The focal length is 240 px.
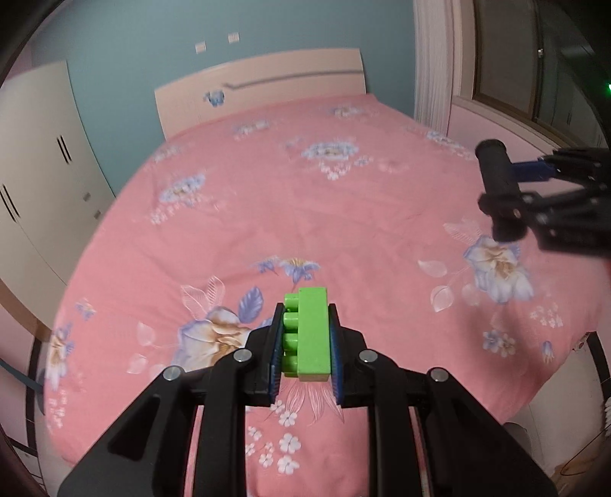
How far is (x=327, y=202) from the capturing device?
1.998 feet

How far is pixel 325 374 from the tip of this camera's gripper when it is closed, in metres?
0.05

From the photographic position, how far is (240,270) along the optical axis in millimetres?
468

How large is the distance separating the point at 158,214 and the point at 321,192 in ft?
1.87

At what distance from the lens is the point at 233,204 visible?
655 mm

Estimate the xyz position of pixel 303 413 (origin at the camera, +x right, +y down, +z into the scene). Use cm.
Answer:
(-0.6, 22.2, 27.2)

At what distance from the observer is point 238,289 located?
1.428ft

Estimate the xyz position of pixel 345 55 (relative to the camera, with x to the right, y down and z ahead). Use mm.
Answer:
(313, -1656, 1408)

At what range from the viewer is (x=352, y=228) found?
53.1 centimetres

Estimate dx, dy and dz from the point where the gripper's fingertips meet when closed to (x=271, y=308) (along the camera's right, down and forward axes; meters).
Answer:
(-0.064, 0.062, 0.276)

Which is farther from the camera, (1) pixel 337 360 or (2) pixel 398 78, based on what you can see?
(2) pixel 398 78

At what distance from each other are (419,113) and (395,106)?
9.58 inches

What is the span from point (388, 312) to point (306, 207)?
0.35 m

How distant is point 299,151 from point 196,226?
20.50 inches

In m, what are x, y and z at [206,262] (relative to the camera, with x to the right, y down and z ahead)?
(-0.228, 0.020, 0.495)

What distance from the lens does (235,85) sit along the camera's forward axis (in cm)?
143.7

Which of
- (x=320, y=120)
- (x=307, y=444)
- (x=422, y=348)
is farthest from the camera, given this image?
(x=320, y=120)

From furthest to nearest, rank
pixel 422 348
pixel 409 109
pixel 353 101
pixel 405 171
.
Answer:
pixel 409 109, pixel 353 101, pixel 405 171, pixel 422 348

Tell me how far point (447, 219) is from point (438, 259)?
14.7 centimetres

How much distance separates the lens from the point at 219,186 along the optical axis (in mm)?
757

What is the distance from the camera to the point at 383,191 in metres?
0.62

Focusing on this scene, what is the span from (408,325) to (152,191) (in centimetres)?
107.6

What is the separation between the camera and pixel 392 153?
79.4 cm

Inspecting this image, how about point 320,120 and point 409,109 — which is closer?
point 320,120

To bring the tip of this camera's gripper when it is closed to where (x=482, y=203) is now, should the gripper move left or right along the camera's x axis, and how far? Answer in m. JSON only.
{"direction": "right", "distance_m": 0.128}

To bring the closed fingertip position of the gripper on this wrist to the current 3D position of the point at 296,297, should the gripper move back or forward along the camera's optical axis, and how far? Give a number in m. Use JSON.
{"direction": "back", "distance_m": 0.021}

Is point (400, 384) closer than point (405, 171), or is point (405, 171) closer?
point (400, 384)
